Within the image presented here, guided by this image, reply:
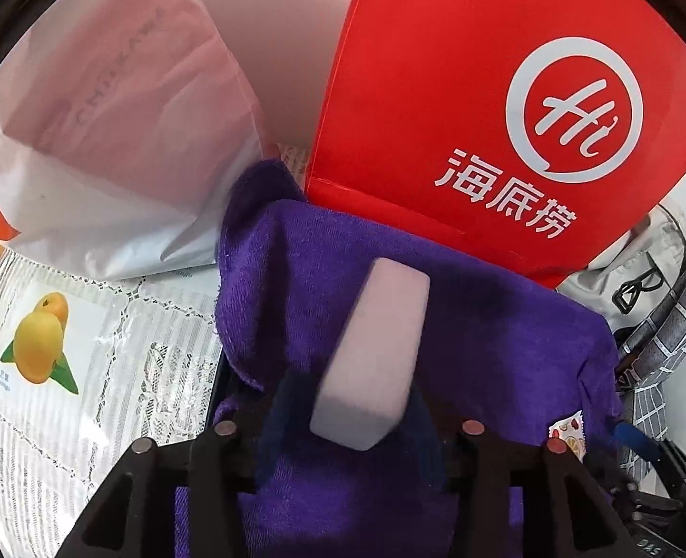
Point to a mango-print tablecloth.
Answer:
(39,343)

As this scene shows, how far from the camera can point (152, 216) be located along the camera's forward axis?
0.112 meters

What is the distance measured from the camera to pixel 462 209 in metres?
0.156

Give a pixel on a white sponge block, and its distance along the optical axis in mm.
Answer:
(372,346), 110 mm

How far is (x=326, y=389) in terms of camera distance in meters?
0.098

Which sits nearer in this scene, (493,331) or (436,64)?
(436,64)

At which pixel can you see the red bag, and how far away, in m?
(495, 109), 0.101 m

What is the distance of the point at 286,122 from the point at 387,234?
5.40 inches

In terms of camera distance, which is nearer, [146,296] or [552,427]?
[146,296]

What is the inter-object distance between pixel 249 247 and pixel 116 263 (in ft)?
0.252

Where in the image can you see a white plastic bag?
[115,133]

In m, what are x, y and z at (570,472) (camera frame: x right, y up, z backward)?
(0.062, -0.051, -0.047)

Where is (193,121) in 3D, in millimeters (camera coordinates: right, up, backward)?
(-62, 67, -98)

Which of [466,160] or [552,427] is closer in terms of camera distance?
[466,160]

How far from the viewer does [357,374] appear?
4.02 inches

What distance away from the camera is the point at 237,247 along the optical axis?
0.493 ft

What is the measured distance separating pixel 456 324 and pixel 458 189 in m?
0.094

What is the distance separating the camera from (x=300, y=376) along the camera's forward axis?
0.145 meters

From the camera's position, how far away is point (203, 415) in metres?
0.130

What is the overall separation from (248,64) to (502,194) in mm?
204

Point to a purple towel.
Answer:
(495, 346)

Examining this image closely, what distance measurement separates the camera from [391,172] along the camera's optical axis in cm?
14.6
